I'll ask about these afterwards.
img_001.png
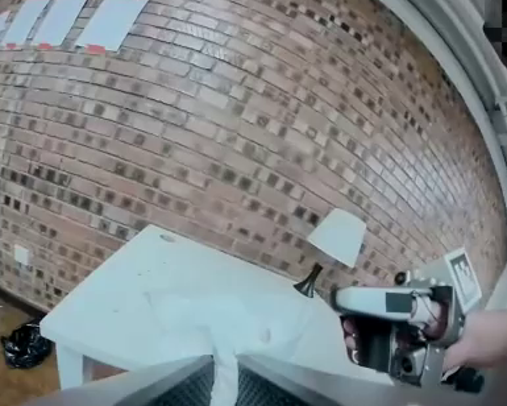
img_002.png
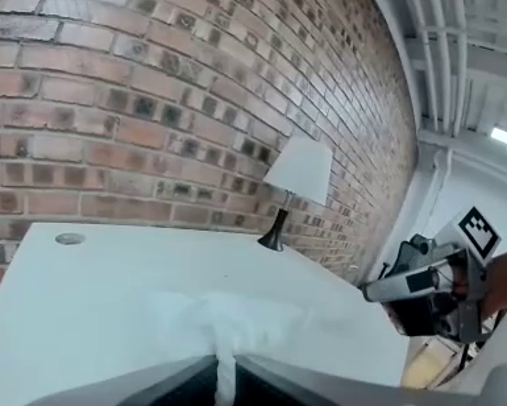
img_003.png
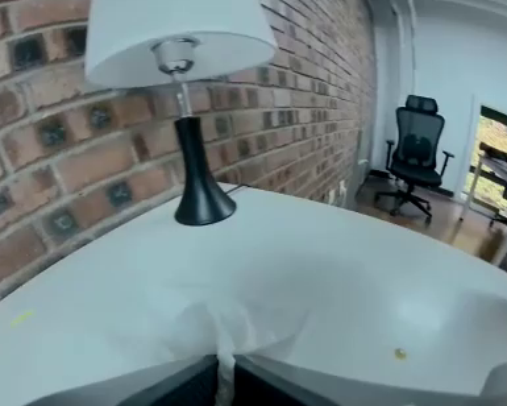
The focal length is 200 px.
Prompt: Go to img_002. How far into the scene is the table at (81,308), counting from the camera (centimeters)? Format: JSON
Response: {"value_cm": 15.4}

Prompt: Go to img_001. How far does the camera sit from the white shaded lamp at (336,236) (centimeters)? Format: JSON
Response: {"value_cm": 71.9}

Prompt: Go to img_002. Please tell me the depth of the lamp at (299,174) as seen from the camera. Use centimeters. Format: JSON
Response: {"value_cm": 60.0}

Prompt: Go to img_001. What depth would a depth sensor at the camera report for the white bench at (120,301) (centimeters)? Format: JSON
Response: {"value_cm": 26.1}

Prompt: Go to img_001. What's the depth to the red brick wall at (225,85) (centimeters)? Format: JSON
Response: {"value_cm": 74.4}

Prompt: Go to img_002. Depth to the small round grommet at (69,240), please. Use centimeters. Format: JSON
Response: {"value_cm": 27.8}

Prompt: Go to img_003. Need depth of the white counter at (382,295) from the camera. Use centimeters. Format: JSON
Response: {"value_cm": 15.0}

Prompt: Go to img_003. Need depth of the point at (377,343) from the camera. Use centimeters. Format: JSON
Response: {"value_cm": 11.1}

